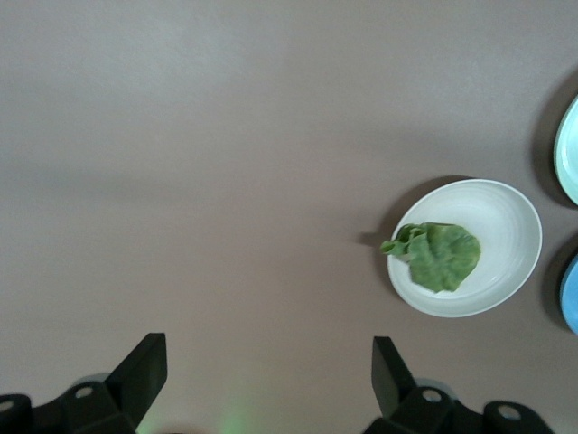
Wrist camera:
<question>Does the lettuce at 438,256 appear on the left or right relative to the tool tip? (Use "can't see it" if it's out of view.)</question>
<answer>right</answer>
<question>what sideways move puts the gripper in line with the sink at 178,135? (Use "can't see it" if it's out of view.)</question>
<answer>can't see it</answer>
